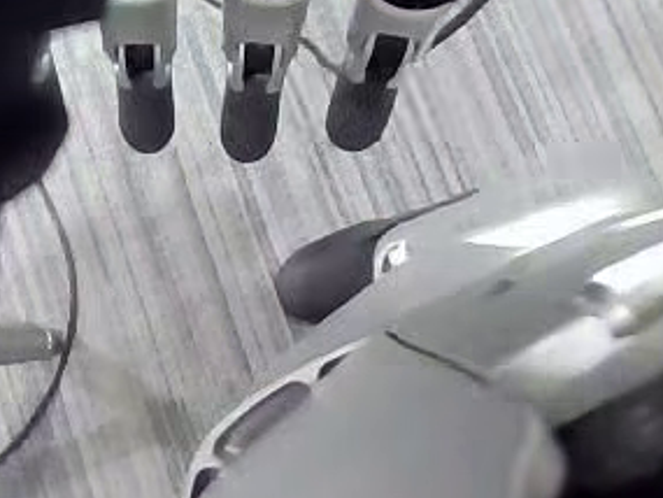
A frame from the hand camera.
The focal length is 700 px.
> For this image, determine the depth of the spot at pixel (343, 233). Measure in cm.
~59.7 centimetres
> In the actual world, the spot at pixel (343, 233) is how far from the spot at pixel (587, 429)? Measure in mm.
~475 millimetres
